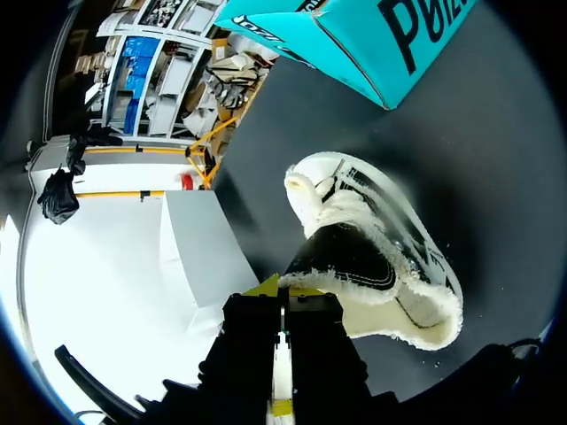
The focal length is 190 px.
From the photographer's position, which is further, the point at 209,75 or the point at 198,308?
the point at 209,75

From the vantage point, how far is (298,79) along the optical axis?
0.263 m

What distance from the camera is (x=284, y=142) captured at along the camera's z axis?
0.293 metres

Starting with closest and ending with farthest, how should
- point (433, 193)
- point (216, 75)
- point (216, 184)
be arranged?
point (433, 193) → point (216, 184) → point (216, 75)

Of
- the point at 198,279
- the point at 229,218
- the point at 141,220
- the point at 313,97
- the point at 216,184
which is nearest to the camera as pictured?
the point at 313,97

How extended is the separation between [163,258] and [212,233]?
378 millimetres

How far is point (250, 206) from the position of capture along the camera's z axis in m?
0.368

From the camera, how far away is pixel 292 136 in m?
0.281

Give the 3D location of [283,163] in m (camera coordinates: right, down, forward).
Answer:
(-0.001, -0.076, 0.299)

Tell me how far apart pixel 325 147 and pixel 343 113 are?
54mm

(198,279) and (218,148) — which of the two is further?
(218,148)

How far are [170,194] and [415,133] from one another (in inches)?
19.04

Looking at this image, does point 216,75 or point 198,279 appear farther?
point 216,75

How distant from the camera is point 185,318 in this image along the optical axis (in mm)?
516

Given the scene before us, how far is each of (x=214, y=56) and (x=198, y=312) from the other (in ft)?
6.332

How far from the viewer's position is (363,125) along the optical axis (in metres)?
0.199

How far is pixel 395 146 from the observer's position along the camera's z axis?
6.89 inches

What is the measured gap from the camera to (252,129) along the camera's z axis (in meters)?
0.356

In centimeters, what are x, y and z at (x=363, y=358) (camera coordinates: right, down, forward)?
(12.0, 22.6, 19.9)

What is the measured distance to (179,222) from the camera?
1.162 feet

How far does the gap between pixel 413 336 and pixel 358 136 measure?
22.9cm

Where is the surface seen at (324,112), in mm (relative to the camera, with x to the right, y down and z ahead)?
(57, -138, 236)

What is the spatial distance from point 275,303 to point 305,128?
0.250m
